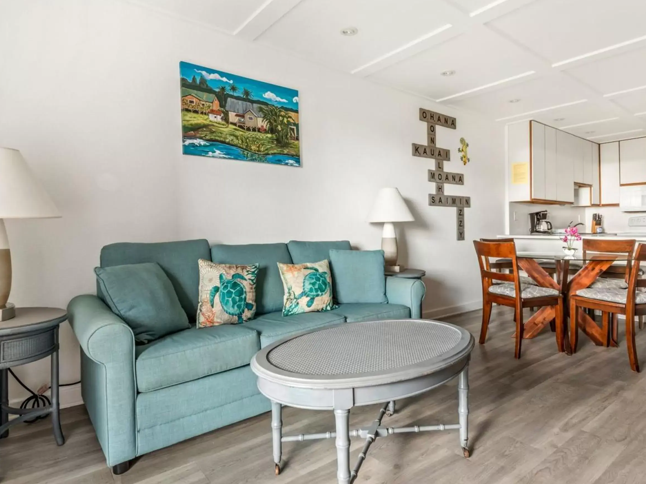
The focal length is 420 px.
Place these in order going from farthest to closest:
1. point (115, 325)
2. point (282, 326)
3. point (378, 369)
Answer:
point (282, 326), point (115, 325), point (378, 369)

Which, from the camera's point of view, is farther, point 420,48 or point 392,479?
point 420,48

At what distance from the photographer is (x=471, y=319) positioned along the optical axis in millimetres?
4414

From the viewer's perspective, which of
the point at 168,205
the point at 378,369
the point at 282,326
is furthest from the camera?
the point at 168,205

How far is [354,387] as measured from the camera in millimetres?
1388

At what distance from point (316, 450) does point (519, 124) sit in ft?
16.1

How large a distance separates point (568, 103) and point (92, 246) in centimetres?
477

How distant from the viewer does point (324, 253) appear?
3.24 meters

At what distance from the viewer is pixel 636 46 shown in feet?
10.2

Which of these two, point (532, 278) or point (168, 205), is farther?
point (532, 278)

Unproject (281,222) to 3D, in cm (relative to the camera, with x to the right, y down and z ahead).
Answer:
(-33, -16, 336)

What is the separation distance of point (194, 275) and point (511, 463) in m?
1.95

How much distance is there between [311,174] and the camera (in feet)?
11.6

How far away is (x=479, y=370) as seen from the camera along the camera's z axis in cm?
288

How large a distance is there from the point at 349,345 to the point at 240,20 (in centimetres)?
233

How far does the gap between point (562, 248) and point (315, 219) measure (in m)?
2.38

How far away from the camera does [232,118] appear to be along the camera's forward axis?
3067 mm

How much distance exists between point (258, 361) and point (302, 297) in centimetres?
114

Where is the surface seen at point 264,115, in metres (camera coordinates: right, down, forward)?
(-0.44, -0.97, 3.23)

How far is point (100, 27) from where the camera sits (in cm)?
258

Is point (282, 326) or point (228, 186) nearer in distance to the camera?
point (282, 326)

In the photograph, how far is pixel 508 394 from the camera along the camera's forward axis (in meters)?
2.47

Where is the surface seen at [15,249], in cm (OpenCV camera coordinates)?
(-167, 4, 234)
